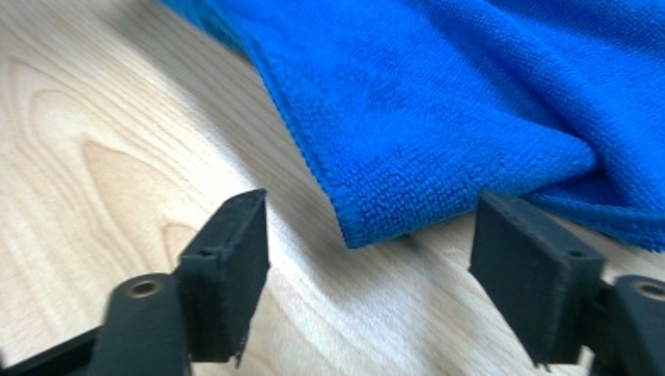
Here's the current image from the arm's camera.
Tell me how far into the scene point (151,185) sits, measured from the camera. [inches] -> Somewhere near 6 inches.
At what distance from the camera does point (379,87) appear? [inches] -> It's about 6 inches away.
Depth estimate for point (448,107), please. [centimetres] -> 13 centimetres.
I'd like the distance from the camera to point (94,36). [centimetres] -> The camera is 19 centimetres from point (94,36).
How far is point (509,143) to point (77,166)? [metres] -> That's roughly 0.16 metres.
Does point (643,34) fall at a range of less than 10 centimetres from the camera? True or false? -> False.
